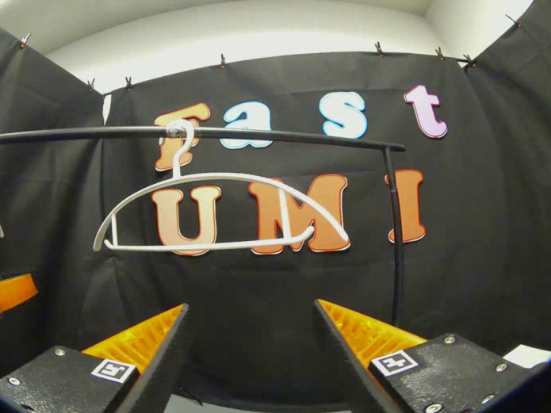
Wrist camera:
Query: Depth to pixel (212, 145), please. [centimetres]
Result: 105.6 cm or so.
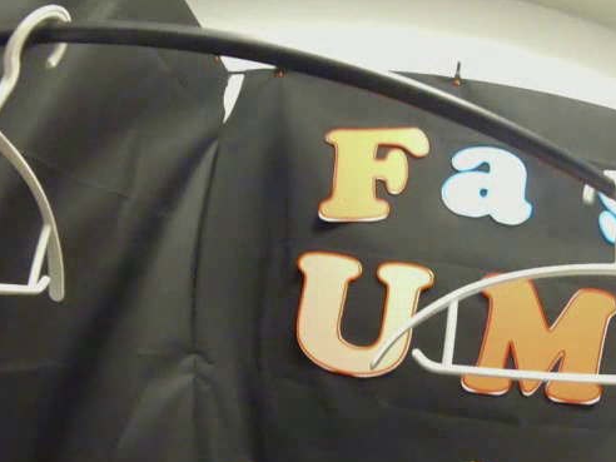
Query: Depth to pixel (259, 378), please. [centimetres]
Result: 95.6 cm or so.
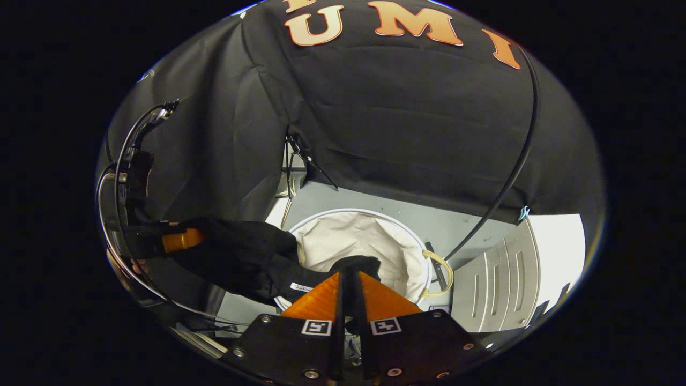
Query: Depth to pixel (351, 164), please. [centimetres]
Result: 95.5 cm or so.
